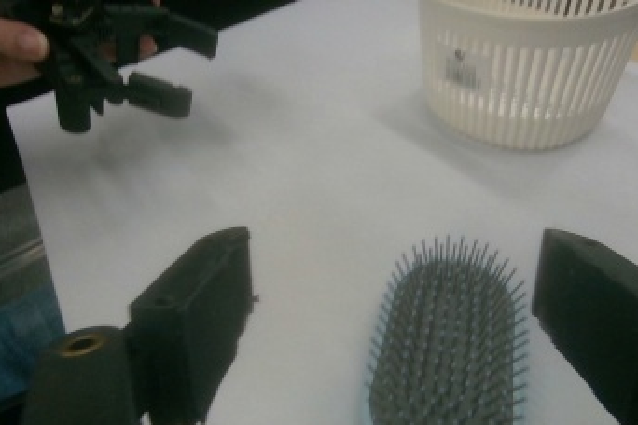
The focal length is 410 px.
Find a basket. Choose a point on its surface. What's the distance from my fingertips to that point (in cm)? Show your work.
Where the fingertips would meet: at (387, 247), depth: about 11.2 cm
Basket: at (525, 58), depth: about 25.3 cm
Ahead = object depth - fingertip depth = 25.3 - 11.2 = 14.1 cm
Right of the fingertips: about 9.7 cm
Down from the fingertips: about -11.0 cm
Total distance = sqrt(ahead^2 + right^2 + down^2) = sqrt(14.1^2 + 9.7^2 + (-11.0)^2) = 20.3 cm
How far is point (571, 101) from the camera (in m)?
0.273
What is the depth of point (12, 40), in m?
0.253
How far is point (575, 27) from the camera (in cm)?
23.1
